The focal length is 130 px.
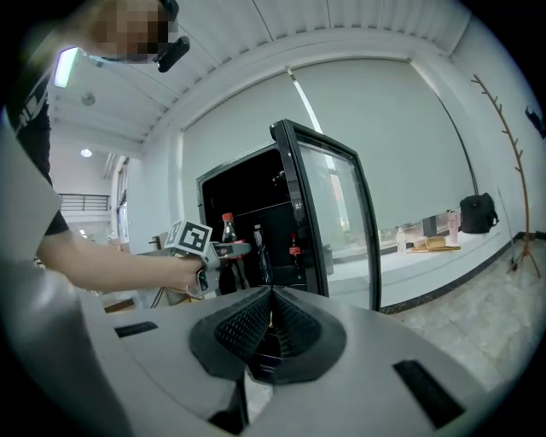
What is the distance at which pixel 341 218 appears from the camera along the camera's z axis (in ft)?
1.250

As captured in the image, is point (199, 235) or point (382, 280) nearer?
point (199, 235)

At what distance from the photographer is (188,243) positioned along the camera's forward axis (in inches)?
8.61

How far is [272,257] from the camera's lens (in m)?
0.655

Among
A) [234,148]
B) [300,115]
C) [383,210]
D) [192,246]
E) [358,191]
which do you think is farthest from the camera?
[234,148]

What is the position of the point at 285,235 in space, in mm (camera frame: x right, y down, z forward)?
(64, 78, 625)

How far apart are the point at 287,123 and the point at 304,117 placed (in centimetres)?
108.5

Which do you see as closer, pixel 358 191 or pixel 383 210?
pixel 358 191

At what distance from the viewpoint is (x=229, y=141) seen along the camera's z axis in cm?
126.4

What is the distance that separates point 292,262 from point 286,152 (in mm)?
466

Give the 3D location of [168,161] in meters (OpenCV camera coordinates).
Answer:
(-1.396, -0.788, 1.368)

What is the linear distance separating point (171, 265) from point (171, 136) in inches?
86.89

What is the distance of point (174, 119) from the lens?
140.0 centimetres

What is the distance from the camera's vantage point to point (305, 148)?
321mm

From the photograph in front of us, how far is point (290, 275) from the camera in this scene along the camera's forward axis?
0.604 meters

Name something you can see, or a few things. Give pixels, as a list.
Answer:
- open glass door (341, 223)

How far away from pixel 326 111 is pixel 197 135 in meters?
1.638

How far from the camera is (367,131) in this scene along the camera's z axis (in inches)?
32.51
